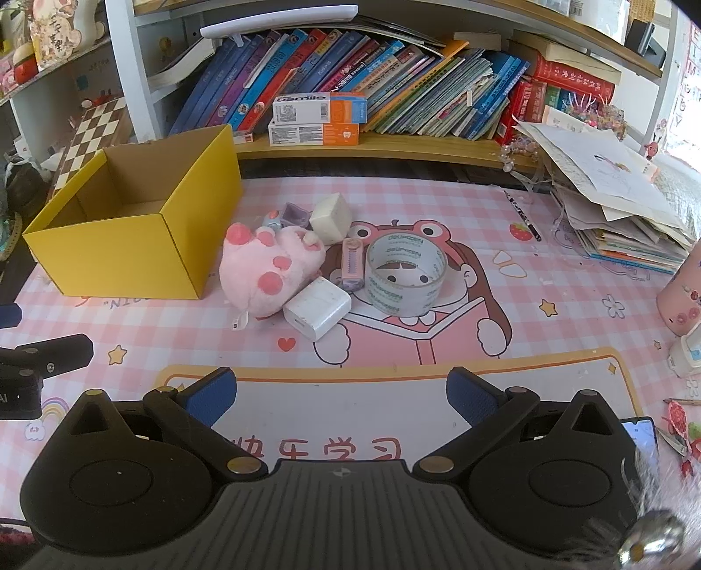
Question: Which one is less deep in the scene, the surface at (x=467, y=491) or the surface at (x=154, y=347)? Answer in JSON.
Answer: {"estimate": "surface at (x=467, y=491)"}

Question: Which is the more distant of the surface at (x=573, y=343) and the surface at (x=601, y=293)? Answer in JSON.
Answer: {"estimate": "surface at (x=601, y=293)"}

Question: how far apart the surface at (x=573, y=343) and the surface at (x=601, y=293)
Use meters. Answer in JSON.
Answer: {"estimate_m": 0.118}

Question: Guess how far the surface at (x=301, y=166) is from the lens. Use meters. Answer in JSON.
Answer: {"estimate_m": 0.546}

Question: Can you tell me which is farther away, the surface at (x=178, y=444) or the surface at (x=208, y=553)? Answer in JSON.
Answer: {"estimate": "surface at (x=178, y=444)"}

